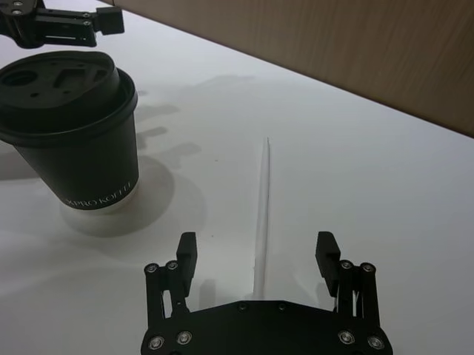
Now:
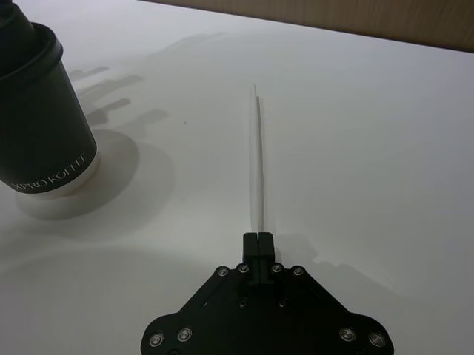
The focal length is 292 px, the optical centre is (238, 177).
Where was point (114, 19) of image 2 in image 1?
[153, 44]
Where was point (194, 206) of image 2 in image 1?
[221, 241]
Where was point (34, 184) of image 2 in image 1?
[86, 203]
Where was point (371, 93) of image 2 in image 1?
[379, 159]
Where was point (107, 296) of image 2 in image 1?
[142, 313]
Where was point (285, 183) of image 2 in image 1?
[301, 231]
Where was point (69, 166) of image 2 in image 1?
[118, 190]
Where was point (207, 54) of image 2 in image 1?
[238, 96]
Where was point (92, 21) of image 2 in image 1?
[132, 43]
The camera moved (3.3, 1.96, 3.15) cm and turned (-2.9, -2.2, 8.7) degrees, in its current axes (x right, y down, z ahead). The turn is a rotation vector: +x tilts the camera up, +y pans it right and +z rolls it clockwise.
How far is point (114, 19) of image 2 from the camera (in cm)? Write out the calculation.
Same point in image 1: (153, 44)
Lens distortion: small
With the camera's turn undone = (153, 44) rotated by (2.9, 2.2, -8.7) degrees = (143, 41)
Disparity in x = 143 - 114 = 29 px
Pixels from centre = 143 - 238 = -95 px
Depth = (focal length × move right - pixels from centre × move ahead) / disparity = (292 × 3.3 - (-95) × 3.15) / 29 = (963.6 - (-299.25)) / 29 = 1262.85 / 29 = 43.5 cm
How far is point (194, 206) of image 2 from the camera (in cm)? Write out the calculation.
Same point in image 1: (221, 241)
Lens distortion: small
With the camera's turn undone = (221, 241) rotated by (2.9, 2.2, -8.7) degrees = (241, 227)
Disparity in x = 241 - 194 = 47 px
Pixels from centre = 241 - 238 = 3 px
Depth = (focal length × move right - pixels from centre × move ahead) / disparity = (292 × 3.3 - 3 × 3.15) / 47 = (963.6 - 9.45) / 47 = 954.15 / 47 = 20.3 cm
